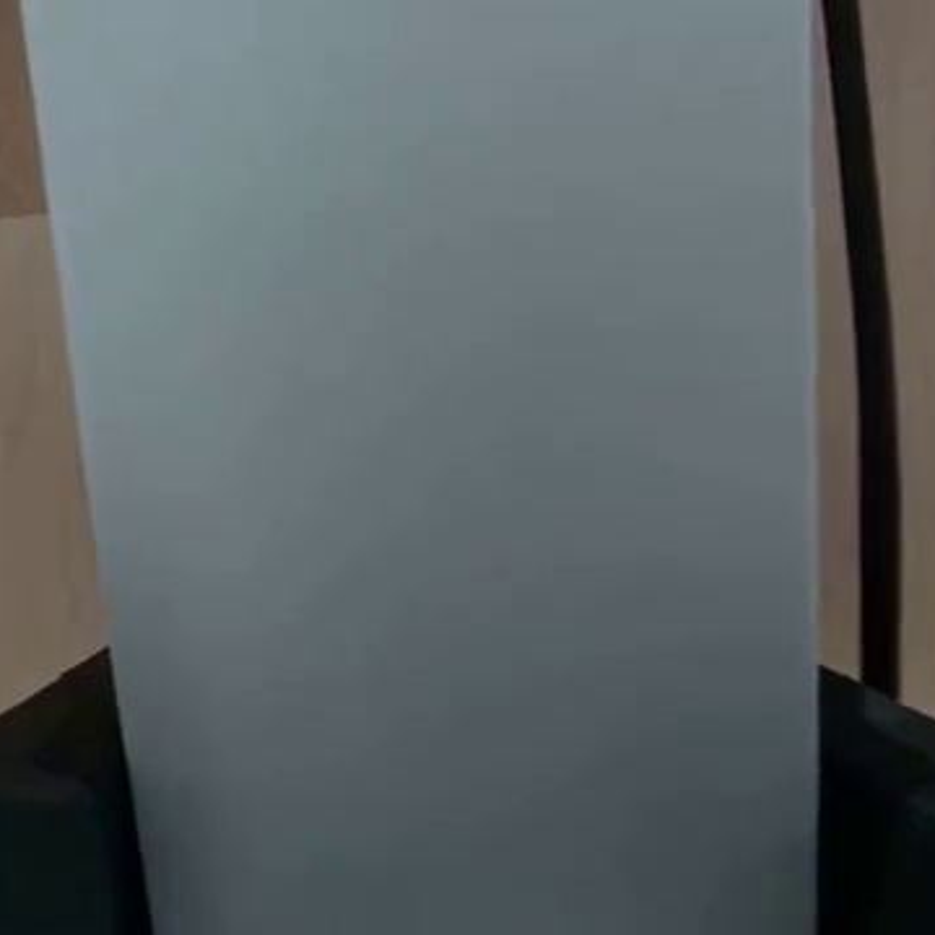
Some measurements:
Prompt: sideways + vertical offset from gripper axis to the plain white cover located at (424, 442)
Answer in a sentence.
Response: The planar move that aligns the end effector with the plain white cover is 0.5 centimeters left and 3.5 centimeters up.

